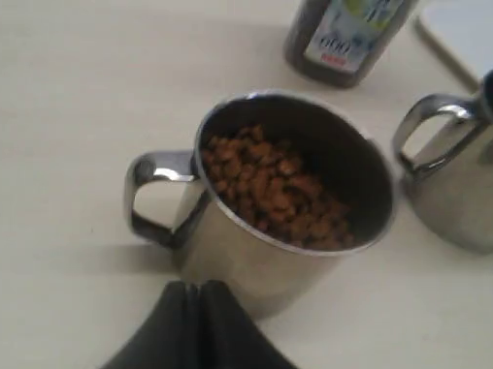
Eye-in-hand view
From the mug near (213,244) to the dark bottle near (338,38): what is the 3D move in camera-relative left/right, up/down and forward/back? No need to be exact.
Right: 8cm; up: 12cm; forward: 12cm.
if the fingers only open to 20cm, is the mug narrow enough for them? (Y/N)
Y.
